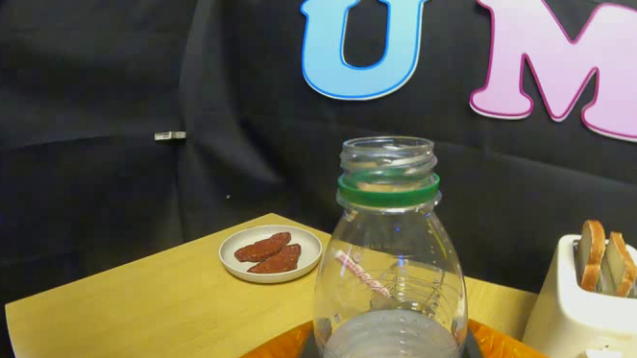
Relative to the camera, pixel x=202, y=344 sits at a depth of 0.339 m.
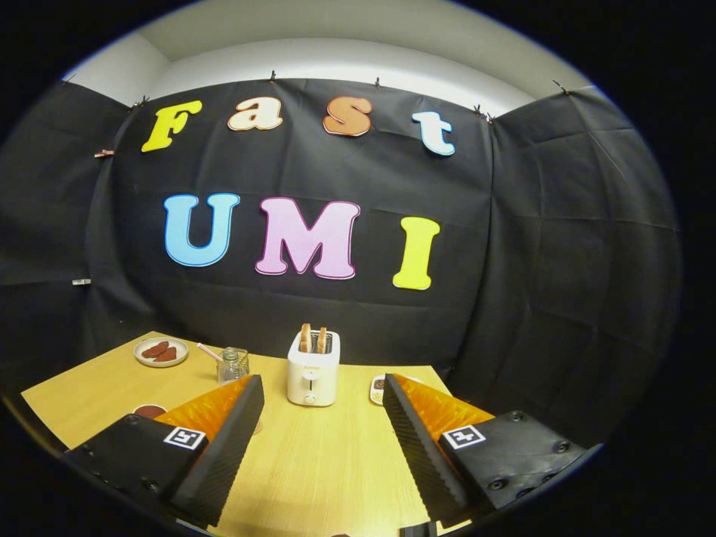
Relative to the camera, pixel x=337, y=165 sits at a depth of 0.859 m.
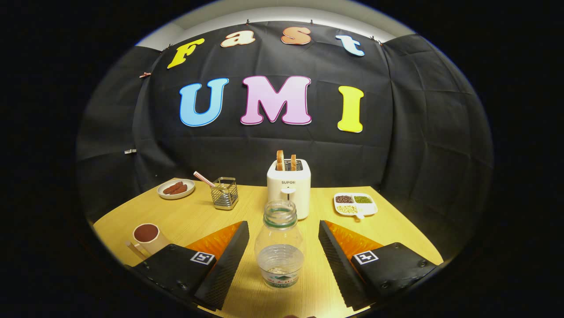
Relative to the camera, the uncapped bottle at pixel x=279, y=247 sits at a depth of 0.118 m.
